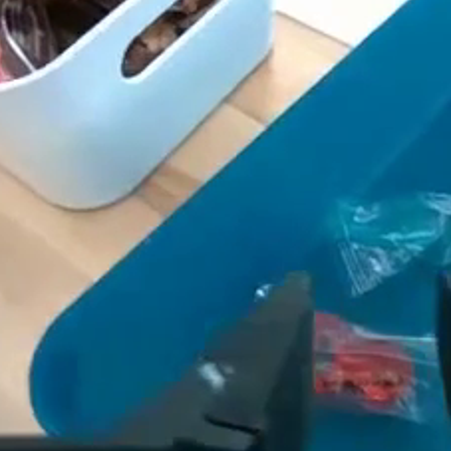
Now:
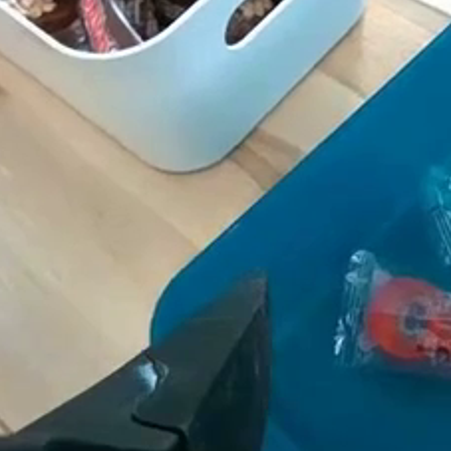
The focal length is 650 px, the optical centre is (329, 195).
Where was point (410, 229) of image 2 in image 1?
[316, 261]
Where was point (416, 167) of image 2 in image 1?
[323, 199]
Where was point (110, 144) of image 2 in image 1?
[8, 180]
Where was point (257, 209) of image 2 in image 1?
[146, 243]
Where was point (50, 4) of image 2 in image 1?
out of view
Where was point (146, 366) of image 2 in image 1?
on the gripper
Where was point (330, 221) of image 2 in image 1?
[231, 254]
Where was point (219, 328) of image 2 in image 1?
on the gripper
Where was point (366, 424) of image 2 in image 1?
out of view
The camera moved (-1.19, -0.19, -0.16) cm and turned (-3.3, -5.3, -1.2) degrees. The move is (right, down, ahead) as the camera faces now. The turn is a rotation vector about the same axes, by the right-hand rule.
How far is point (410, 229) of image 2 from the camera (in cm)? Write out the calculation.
In image 1: (316, 261)
Lens distortion: small
With the camera's turn undone = (316, 261) rotated by (3.3, 5.3, 1.2) degrees = (375, 224)
Disparity in x = 375 - 410 = -35 px
Pixels from centre = 375 - 329 = 46 px
Depth = (focal length × move right - pixels from centre × move ahead) / disparity = (650 × (-1.19) - 46 × (-0.16)) / (-35) = (-773.5 - (-7.36)) / (-35) = -766.14 / (-35) = 21.9 cm
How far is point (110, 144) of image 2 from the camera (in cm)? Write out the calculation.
In image 1: (8, 180)
Lens distortion: small
With the camera's turn undone = (8, 180) rotated by (3.3, 5.3, 1.2) degrees = (80, 138)
Disparity in x = 80 - 110 = -30 px
Pixels from centre = 80 - 329 = -249 px
Depth = (focal length × move right - pixels from centre × move ahead) / disparity = (650 × (-1.19) - (-249) × (-0.16)) / (-30) = (-773.5 - 39.84) / (-30) = -813.34 / (-30) = 27.1 cm
